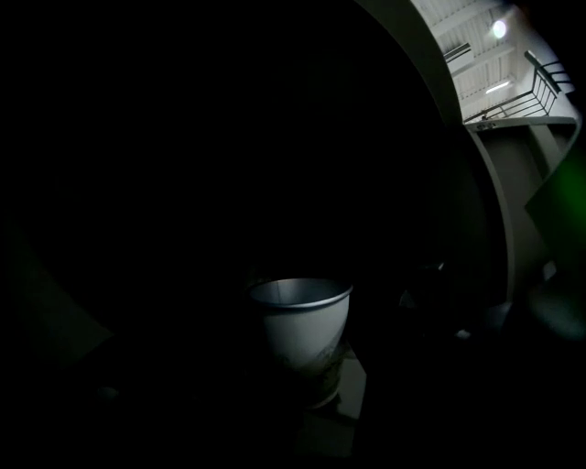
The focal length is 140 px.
What is the distance between the camera and the spot at pixel (313, 312)? Answer in a sentence.
=> I'd say 7.7 cm.
